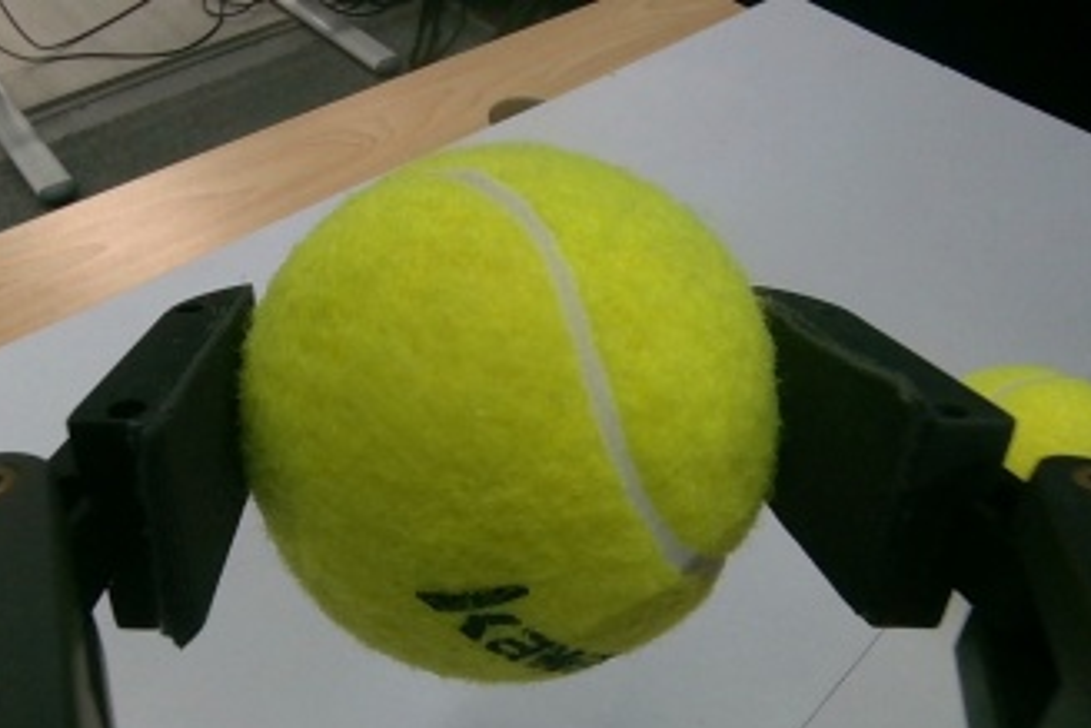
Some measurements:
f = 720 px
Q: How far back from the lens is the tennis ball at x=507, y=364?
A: Around 5.9 centimeters
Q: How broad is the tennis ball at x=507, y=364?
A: Around 5.5 centimeters
